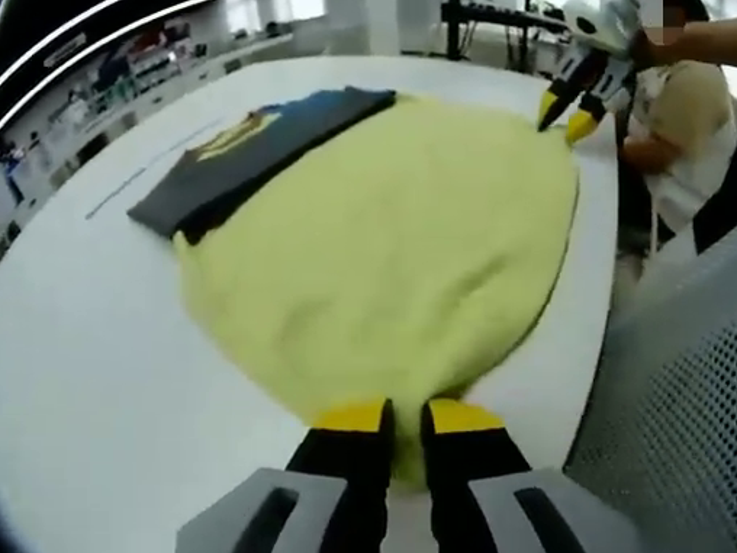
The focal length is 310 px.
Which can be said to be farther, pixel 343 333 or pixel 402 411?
pixel 343 333

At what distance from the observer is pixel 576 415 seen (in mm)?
103

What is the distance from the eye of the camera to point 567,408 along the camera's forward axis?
106 millimetres

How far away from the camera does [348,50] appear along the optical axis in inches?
133.73

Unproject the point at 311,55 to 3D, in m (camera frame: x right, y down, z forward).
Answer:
(-0.485, -1.641, 1.859)

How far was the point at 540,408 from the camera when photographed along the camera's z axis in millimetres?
110

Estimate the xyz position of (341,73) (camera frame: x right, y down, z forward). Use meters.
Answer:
(-0.065, -0.405, 0.522)

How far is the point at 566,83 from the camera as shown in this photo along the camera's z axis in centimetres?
23.5

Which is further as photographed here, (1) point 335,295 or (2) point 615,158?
(2) point 615,158

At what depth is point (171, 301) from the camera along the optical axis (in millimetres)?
177

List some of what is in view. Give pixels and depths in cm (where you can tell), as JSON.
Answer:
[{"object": "white table", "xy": [73, 363]}, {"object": "yellow garment", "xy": [392, 232], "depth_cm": 18.8}, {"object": "seated person", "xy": [682, 116]}]

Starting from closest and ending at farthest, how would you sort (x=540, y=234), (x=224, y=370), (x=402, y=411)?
(x=402, y=411), (x=224, y=370), (x=540, y=234)

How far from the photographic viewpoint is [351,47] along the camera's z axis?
3344 millimetres

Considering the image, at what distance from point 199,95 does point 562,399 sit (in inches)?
40.29

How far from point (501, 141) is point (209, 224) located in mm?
272

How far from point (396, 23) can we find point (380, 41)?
18.51 inches

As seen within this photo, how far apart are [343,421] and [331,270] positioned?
3.77 inches

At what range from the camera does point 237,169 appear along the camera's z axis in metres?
0.268
